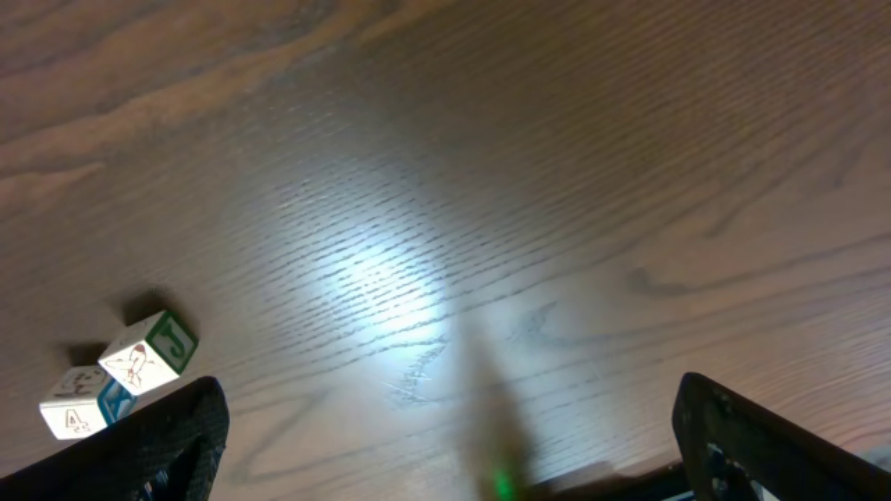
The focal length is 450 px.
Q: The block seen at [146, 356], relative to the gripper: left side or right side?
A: Left.
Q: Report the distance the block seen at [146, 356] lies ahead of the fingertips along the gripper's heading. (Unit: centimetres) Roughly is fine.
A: 12 centimetres.
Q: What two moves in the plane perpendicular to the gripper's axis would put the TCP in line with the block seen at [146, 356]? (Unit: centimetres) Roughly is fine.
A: Left: 16 centimetres and down: 8 centimetres.
